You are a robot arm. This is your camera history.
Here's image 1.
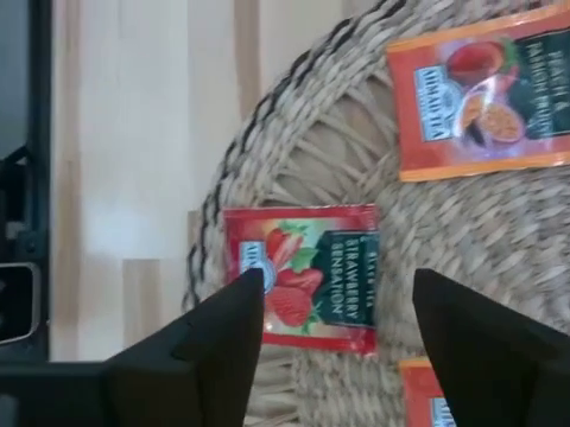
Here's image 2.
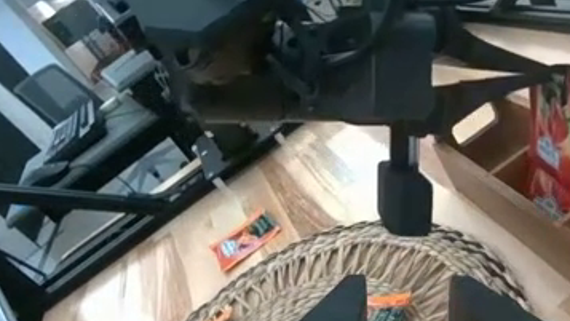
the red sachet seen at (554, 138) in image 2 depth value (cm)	29.6
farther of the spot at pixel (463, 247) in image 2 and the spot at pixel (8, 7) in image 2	spot at pixel (8, 7) in image 2
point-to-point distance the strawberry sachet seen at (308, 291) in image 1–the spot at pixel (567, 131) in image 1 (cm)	12.4
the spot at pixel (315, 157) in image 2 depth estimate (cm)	64.7
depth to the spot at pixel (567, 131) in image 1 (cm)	14.5
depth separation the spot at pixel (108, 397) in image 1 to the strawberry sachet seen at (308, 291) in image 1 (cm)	13.6
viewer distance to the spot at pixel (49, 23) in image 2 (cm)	435.8
